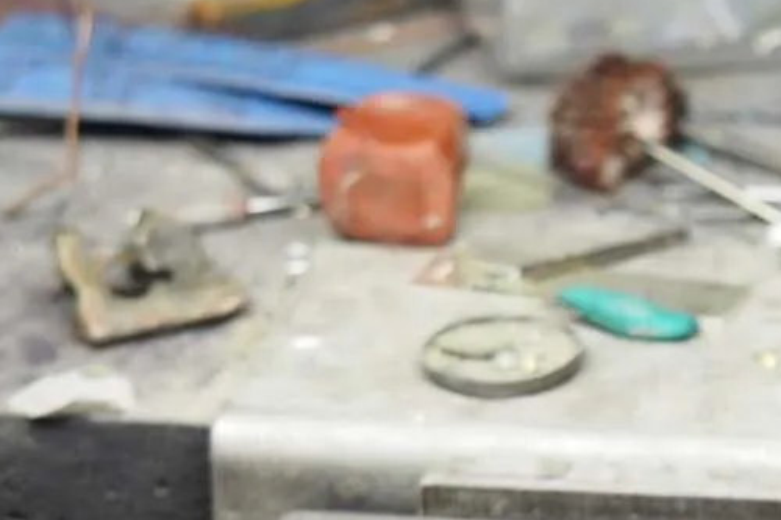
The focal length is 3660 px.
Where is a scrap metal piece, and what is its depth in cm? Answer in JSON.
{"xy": [146, 281], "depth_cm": 106.6}
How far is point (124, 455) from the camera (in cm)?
100.0
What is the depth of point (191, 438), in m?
0.995
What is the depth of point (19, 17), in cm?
126.2
